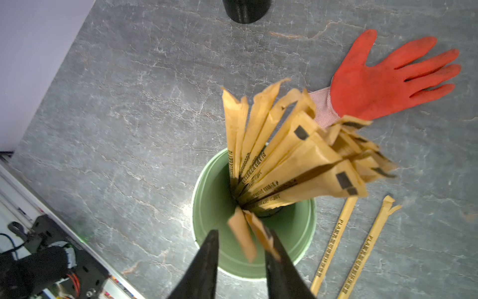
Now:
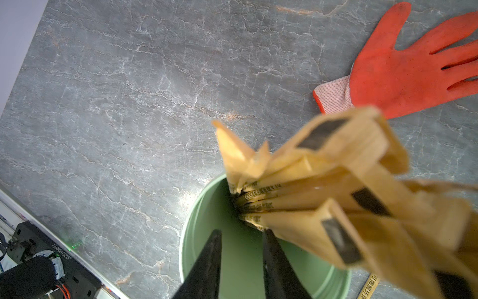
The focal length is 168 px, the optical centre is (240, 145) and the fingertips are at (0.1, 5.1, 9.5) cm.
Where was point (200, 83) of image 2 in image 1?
[206, 92]
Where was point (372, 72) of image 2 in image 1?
[348, 83]
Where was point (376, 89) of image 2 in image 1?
[352, 97]
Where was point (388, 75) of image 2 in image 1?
[361, 86]
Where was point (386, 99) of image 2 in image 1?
[361, 105]
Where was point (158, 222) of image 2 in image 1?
[165, 214]
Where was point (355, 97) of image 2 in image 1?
[335, 104]
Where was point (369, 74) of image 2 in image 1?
[346, 85]
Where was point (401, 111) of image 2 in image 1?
[373, 114]
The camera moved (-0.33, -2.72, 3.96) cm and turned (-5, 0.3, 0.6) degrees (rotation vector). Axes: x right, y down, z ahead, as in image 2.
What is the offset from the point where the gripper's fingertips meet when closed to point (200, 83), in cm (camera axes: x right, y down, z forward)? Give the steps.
Same point in image 1: (206, 92)
Lens distortion: small
With the camera's turn undone = (206, 92) rotated by (5, -0.3, -0.6) degrees = (203, 76)
Shift in y = 76 - 83 = -7 px, too small to triangulate
Estimated depth ≈ 26.9 cm
Right of the camera ≈ -6.3 cm
Down from the camera ≈ -9.3 cm
Offset = (right, down, depth) - fingertips = (-6.3, -9.3, 26.9) - (0.1, 5.1, 9.5) = (-6.4, -14.4, 17.4) cm
Between the fingers? no
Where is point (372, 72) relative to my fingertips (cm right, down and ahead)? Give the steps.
Same point in image 1: (348, 83)
Lens distortion: small
With the camera's turn undone = (348, 83) rotated by (5, -0.3, -0.6) degrees = (350, 65)
Shift in x = 350 - 372 = -22 px
Pixels from centre = 350 - 240 = 110 px
Depth = (focal length * move right - pixels from centre * move ahead) / shift = (168 * (-0.33) - 110 * 3.96) / (-22) = (-55.44 - 435.6) / (-22) = -491.04 / (-22) = 22.3 cm
Right of the camera ≈ 17.6 cm
Down from the camera ≈ -9.1 cm
Offset = (right, down, depth) - fingertips = (17.6, -9.1, 22.3) - (0.1, 5.1, 9.5) = (17.5, -14.2, 12.8) cm
Between the fingers? no
